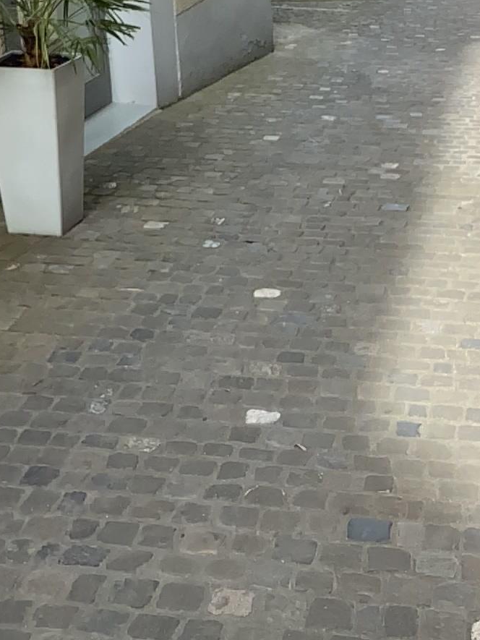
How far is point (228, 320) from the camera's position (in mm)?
3849

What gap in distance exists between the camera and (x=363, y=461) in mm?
2995

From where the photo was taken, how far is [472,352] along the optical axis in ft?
11.7

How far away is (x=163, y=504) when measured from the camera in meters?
2.83

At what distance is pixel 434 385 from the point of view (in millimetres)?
3381

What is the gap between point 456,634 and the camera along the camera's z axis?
2367 mm

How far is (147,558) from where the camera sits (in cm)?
263

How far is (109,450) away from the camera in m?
3.08

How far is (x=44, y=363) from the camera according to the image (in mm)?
3566
